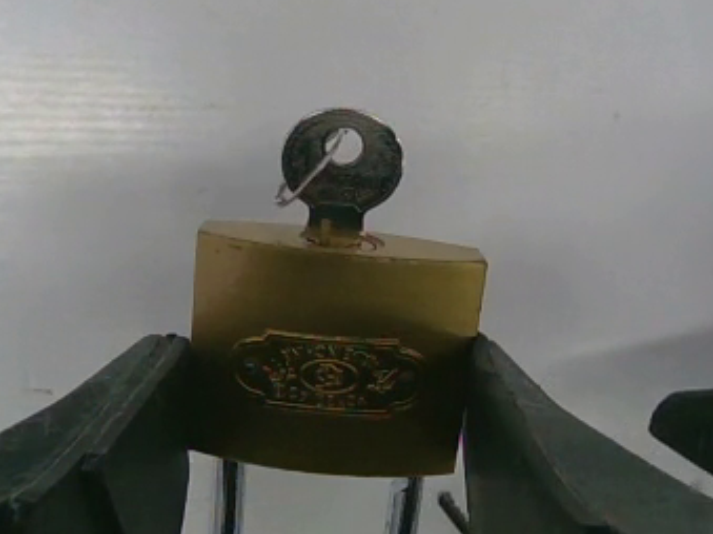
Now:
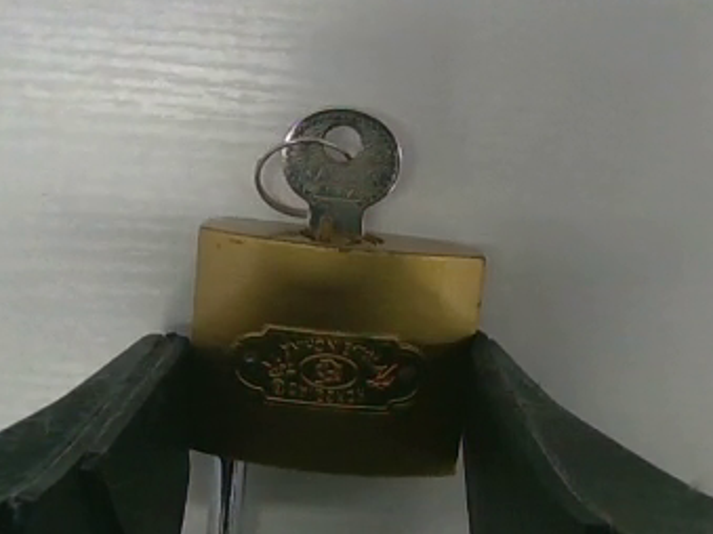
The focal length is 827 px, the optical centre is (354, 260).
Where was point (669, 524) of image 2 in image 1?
on the gripper
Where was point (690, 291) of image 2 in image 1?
out of view
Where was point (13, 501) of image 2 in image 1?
on the gripper
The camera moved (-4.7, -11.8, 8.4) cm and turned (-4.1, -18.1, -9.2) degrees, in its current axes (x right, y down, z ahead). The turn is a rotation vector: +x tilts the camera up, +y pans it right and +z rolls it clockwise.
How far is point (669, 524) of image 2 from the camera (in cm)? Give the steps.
Same point in image 1: it moves with the camera, so can't triangulate
Depth by eye ≈ 6.9 cm
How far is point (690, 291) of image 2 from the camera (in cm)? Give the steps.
Same point in image 1: out of view, so can't triangulate
Depth by eye ≈ 15.0 cm
